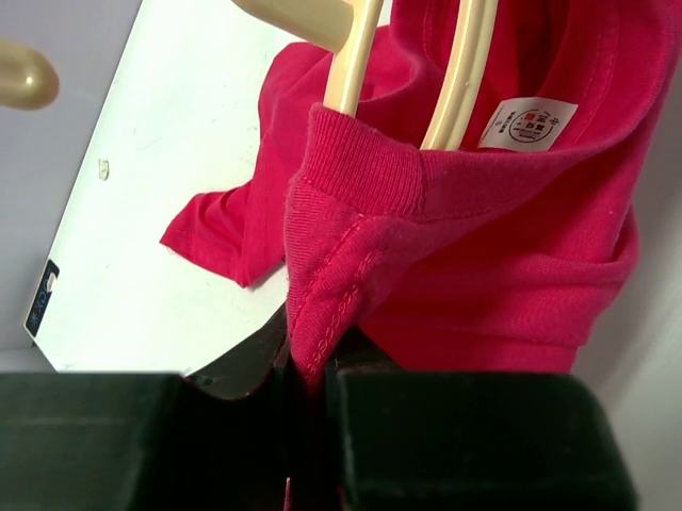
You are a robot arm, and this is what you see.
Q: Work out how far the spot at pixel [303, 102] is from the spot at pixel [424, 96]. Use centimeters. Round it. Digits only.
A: 21
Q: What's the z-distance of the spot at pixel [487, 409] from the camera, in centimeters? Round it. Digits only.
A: 3
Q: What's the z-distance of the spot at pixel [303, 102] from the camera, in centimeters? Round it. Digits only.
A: 34
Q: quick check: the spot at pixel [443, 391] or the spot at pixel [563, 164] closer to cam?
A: spot at pixel [443, 391]
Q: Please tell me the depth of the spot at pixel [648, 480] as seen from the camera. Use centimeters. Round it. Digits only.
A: 24
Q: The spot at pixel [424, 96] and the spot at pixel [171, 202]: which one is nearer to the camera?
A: spot at pixel [424, 96]
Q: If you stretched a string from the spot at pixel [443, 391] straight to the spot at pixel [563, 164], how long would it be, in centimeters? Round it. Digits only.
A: 10
